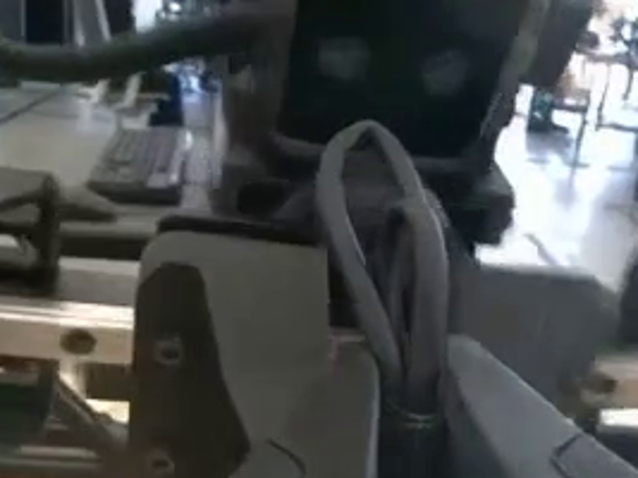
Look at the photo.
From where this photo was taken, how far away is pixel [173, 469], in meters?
0.131 meters.
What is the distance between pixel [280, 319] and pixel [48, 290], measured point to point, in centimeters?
5.0 centimeters.
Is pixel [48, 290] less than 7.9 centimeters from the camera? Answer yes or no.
No.
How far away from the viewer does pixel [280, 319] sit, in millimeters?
123 millimeters.
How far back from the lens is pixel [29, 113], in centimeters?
509.9 centimeters.
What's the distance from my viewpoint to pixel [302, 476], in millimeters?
67 millimeters.
